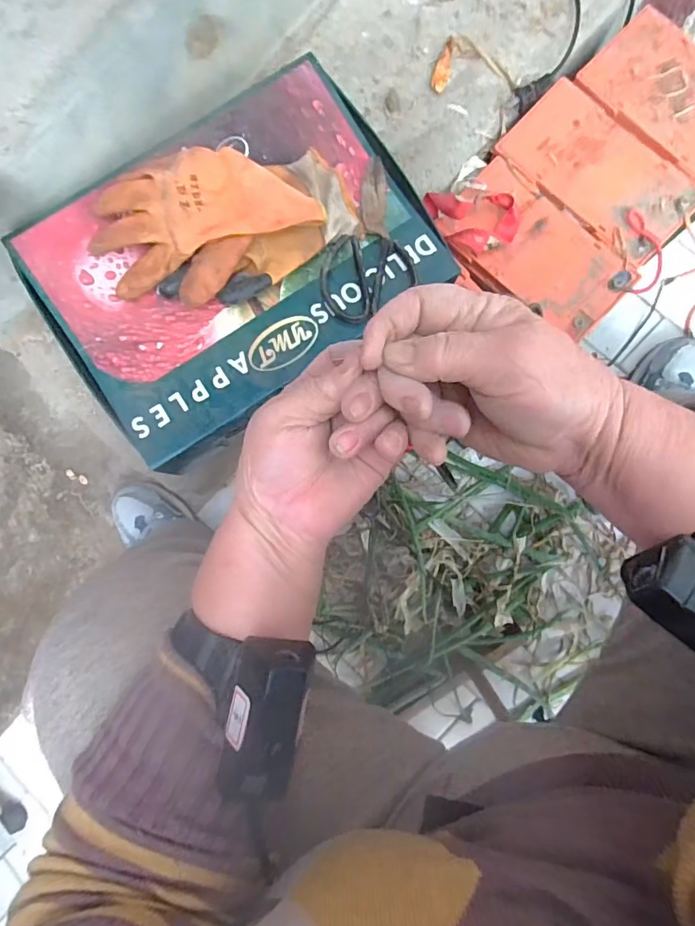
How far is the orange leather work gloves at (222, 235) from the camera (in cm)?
46.5
